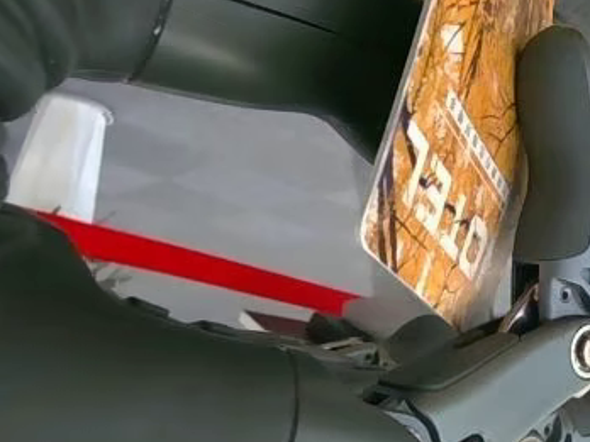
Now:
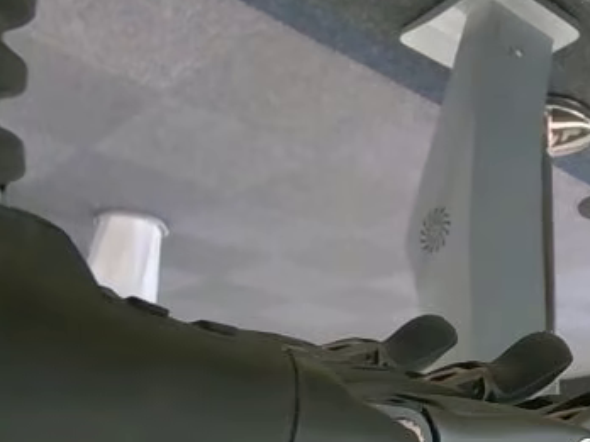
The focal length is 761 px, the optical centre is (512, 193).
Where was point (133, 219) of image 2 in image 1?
[75, 103]
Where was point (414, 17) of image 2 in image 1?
out of view
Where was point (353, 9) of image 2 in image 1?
out of view
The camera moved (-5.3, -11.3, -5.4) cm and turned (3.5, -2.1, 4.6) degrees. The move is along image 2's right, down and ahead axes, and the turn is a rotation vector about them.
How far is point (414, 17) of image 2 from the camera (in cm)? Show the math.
Same point in image 1: out of view, so can't triangulate
Depth: about 156.5 cm
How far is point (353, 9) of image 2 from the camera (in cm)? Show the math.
Same point in image 1: out of view, so can't triangulate
Depth: about 153.6 cm
